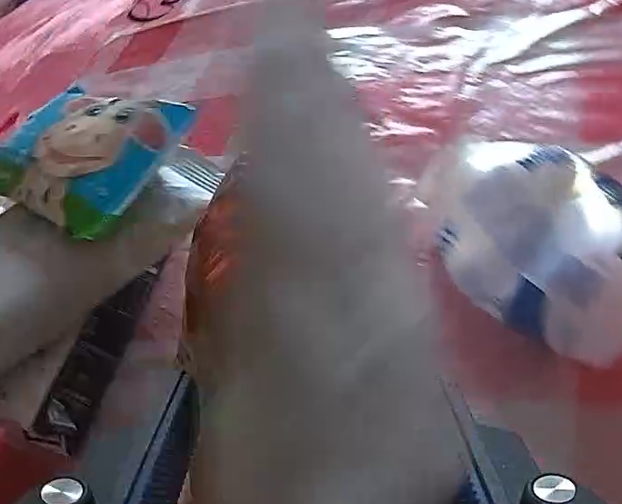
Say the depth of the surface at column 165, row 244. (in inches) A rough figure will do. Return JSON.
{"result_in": 8}

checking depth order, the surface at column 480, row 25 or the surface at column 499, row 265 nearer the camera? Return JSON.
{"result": "surface at column 499, row 265"}

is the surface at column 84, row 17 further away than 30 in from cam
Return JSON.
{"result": true}

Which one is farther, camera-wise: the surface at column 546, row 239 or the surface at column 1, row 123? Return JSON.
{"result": "surface at column 1, row 123"}

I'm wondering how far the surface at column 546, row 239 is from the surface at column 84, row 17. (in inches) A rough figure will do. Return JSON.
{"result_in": 44}

